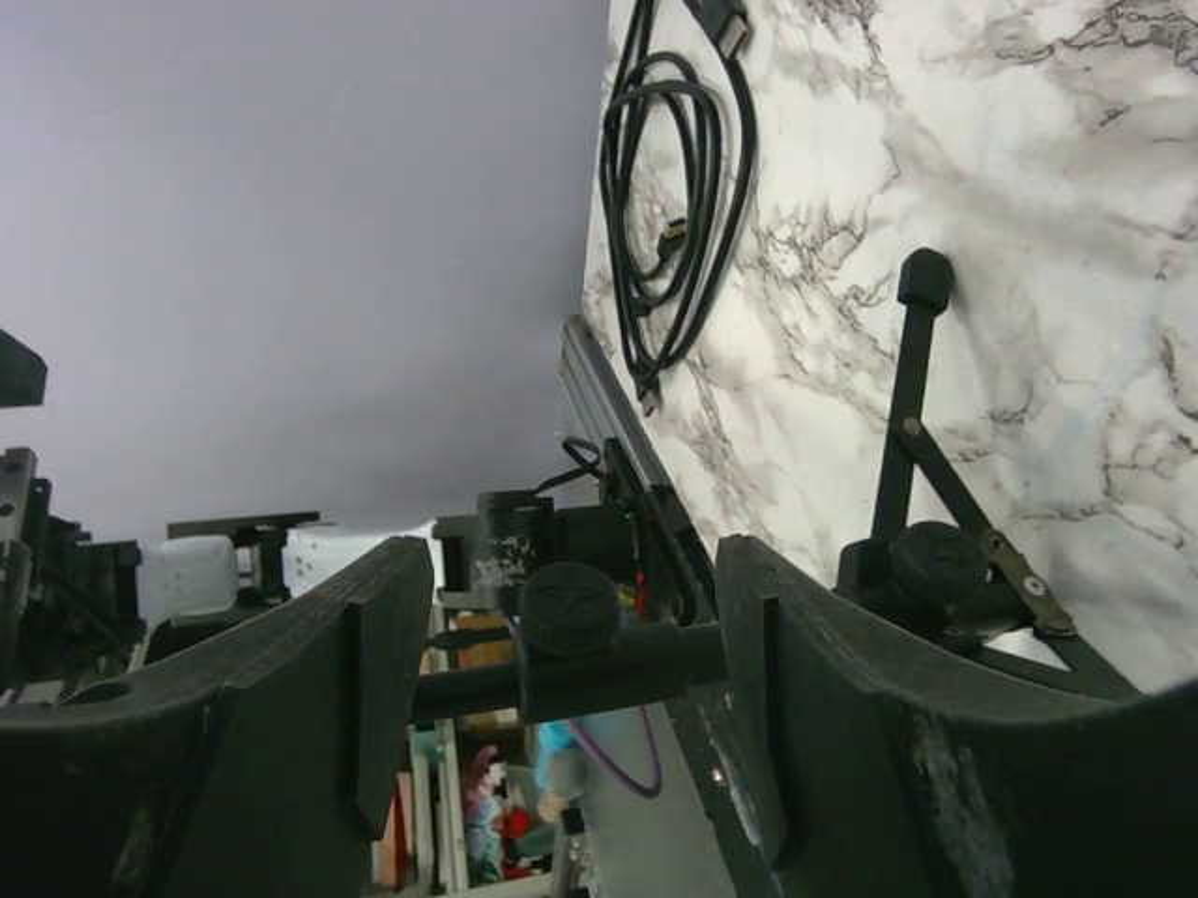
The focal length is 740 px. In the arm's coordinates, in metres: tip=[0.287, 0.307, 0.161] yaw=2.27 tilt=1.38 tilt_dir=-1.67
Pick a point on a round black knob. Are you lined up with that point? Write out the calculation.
Round black knob: pixel (568, 599)
Spot straight below the gripper: (1126, 509)
Offset right in the image ≈ -0.007 m
Offset up in the image ≈ -0.012 m
Image right, in the arm's axes = (cos(yaw), sin(yaw)) = (cos(2.27), sin(2.27)) = (-0.644, 0.765)
Image up, in the arm's axes = (-sin(yaw), cos(yaw)) = (-0.765, -0.644)
Move = offset right · image right + offset up · image up = -0.007 · (-0.644, 0.765) + (-0.012) · (-0.765, -0.644) = (0.014, 0.002) m
Target = tip + move = (0.287, 0.307) + (0.014, 0.002) = (0.301, 0.309) m
Distance to move = √(0.014² + 0.002²) = 0.014 m
Lined up (within 0.02 m)? 0.014 < 0.02, so yes
